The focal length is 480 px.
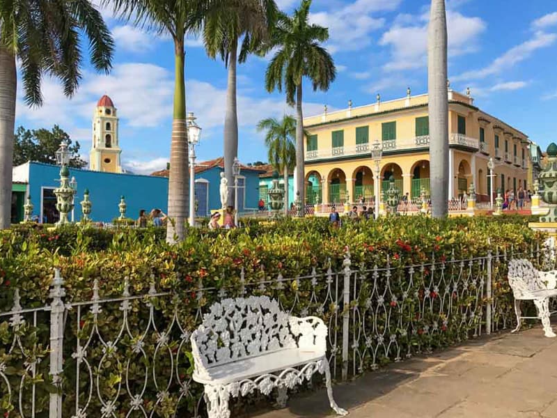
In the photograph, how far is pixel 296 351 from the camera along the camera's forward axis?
356 centimetres

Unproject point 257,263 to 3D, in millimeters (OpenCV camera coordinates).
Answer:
(-157, 404, 3528)

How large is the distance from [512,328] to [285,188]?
2759 cm

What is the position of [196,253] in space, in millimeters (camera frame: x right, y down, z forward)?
(-562, 304, 3282)

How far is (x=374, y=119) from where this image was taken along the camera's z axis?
117 ft

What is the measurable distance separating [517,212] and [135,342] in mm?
25685

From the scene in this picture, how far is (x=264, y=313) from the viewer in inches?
142

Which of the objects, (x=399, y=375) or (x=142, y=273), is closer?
(x=142, y=273)

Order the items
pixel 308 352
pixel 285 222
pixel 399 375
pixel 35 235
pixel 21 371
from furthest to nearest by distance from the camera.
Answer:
1. pixel 285 222
2. pixel 35 235
3. pixel 399 375
4. pixel 308 352
5. pixel 21 371

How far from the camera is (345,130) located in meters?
37.4

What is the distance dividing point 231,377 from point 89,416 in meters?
0.86

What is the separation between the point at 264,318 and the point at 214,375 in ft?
2.08

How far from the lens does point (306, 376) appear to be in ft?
10.9

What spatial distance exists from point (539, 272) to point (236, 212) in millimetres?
12427

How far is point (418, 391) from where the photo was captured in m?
3.87

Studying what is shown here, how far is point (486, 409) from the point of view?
3.48 metres

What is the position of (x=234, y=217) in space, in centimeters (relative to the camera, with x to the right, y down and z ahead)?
(-147, 29, 1613)

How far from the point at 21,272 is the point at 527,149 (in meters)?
51.4

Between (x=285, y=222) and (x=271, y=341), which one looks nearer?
(x=271, y=341)

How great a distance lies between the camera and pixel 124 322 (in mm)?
2892

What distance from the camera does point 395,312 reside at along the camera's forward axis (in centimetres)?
464

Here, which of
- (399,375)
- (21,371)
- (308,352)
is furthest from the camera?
(399,375)

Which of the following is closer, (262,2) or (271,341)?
(271,341)
